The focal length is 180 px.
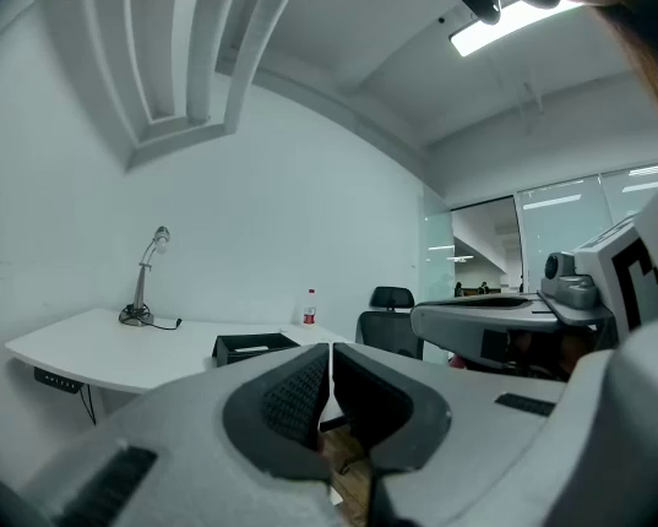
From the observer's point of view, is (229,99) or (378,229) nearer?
(229,99)

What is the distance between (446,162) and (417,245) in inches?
66.35

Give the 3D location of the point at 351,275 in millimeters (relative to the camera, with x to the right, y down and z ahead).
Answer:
(161, 86, 1346)

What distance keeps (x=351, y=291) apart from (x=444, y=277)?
1466 mm

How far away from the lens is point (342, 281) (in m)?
1.30

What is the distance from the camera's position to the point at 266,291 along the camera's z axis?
40.17 inches

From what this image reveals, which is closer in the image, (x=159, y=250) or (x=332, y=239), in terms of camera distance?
(x=159, y=250)

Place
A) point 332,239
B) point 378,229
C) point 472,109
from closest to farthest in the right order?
point 332,239 < point 378,229 < point 472,109

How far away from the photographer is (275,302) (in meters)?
1.04

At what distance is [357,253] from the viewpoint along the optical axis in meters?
1.39

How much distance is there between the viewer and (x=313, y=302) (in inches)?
41.01

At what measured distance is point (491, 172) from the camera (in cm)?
185.1

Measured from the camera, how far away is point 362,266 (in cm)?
141.1

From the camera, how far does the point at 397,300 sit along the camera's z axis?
146.4 cm

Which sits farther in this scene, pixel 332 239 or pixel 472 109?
pixel 472 109

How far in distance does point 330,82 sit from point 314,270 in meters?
2.12

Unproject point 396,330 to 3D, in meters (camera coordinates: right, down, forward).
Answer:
(0.521, 0.523, 1.353)

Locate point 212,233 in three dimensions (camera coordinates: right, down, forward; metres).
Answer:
(-0.617, -0.154, 0.877)

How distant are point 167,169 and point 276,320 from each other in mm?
1057

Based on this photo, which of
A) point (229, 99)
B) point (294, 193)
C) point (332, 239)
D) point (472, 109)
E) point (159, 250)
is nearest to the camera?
point (159, 250)

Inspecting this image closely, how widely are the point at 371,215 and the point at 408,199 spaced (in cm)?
65.8

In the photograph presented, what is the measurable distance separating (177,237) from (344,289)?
108.3cm

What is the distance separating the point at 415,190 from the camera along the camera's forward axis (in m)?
1.93
